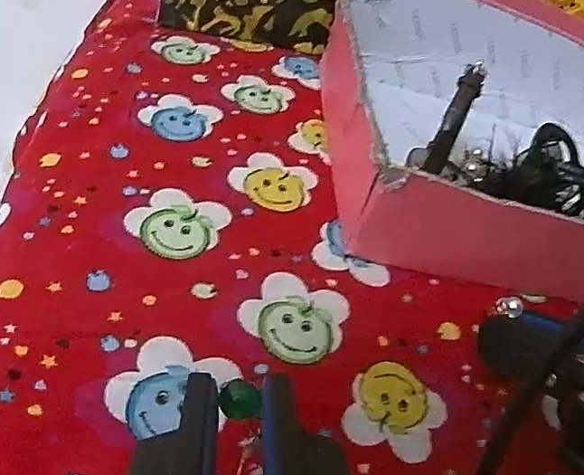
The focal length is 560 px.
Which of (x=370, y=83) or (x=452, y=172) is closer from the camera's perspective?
(x=452, y=172)

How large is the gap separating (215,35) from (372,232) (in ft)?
0.63

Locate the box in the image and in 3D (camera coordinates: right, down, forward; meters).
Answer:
(463,232), at (0.066, -0.002, 0.208)

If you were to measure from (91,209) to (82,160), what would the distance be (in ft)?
0.10

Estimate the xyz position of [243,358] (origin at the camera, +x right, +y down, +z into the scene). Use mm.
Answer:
(-15, 39, 174)

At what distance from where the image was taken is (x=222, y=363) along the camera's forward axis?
0.17 meters

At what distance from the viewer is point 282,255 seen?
21.1 centimetres

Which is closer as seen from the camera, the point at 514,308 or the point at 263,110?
the point at 514,308

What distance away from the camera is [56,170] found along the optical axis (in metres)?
0.21

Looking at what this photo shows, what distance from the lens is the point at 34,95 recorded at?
409 mm

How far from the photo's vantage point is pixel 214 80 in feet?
0.95

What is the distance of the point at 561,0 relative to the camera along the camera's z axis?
325 mm

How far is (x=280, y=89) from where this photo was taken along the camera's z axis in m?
0.30

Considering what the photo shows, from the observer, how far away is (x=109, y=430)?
144 millimetres

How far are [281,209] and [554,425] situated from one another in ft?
0.47

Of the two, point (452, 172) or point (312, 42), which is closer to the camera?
point (452, 172)

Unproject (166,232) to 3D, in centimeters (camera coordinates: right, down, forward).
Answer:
(-4.6, -0.2, 20.2)

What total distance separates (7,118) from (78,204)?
0.29m
